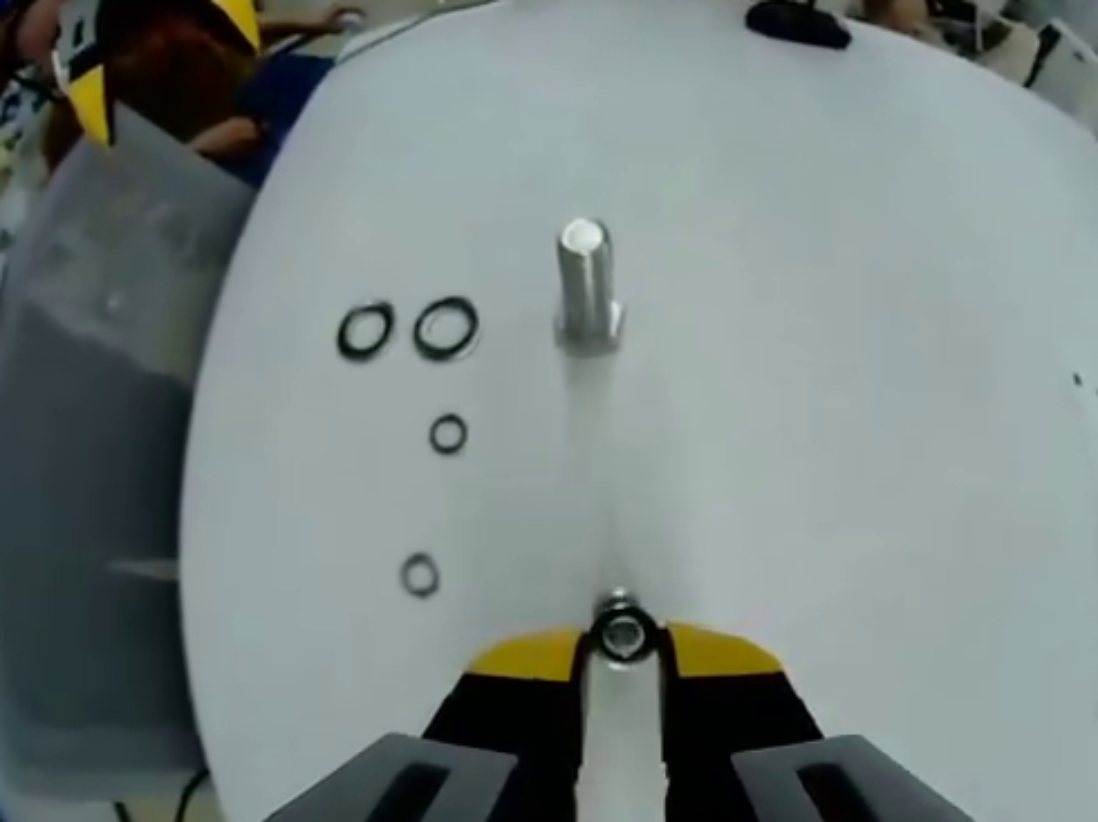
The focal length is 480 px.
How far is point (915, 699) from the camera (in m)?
0.160
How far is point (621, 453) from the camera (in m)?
0.200
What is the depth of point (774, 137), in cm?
26.6
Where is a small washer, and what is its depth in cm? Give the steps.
Position in the image: (460, 305)
Edges: (421, 354), (472, 303)
Apparent span = √((472 − 421)² + (354 − 303)²) = 72 px
Real span ≈ 3.5 cm
Depth = focal length × real span / apparent span = 480 × 3.5 / 72 = 23.3 cm
